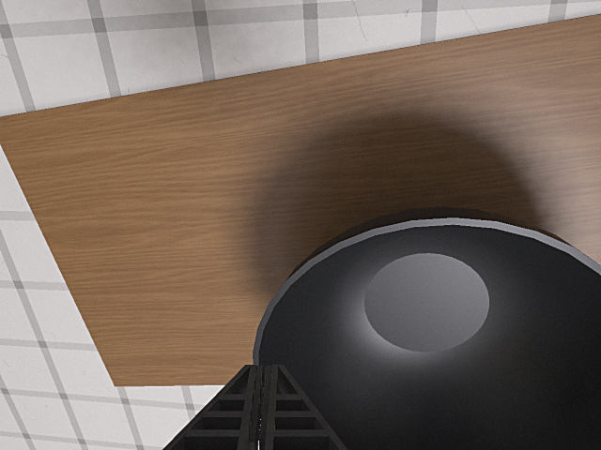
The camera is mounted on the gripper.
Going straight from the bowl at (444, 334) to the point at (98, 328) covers 24.4 cm.
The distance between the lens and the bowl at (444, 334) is 28.3 cm.
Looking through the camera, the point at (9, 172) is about 28.6 cm away.
